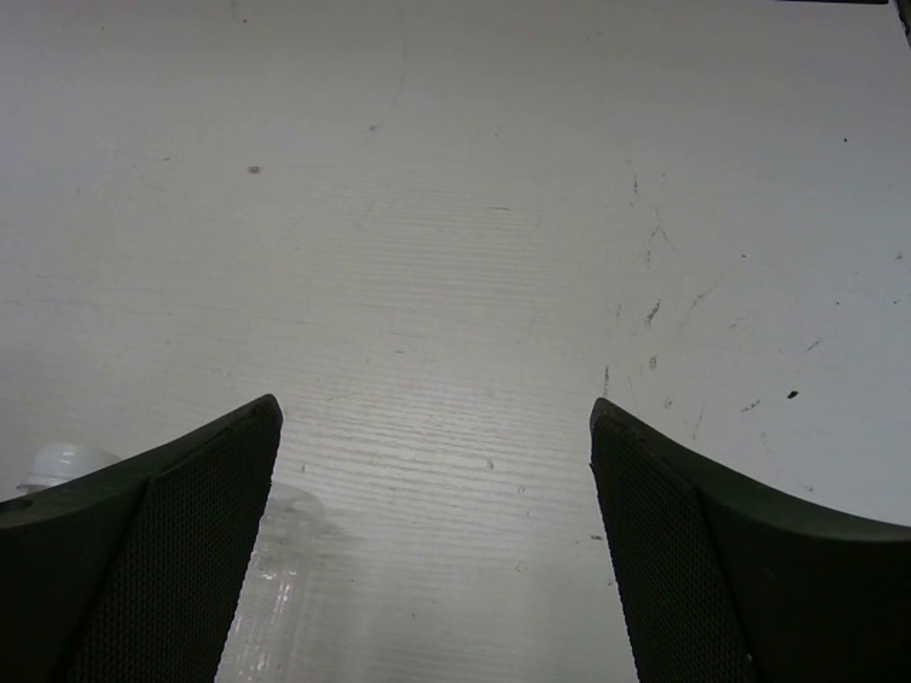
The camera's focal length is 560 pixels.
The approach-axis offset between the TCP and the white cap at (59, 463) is 3.4 centimetres.
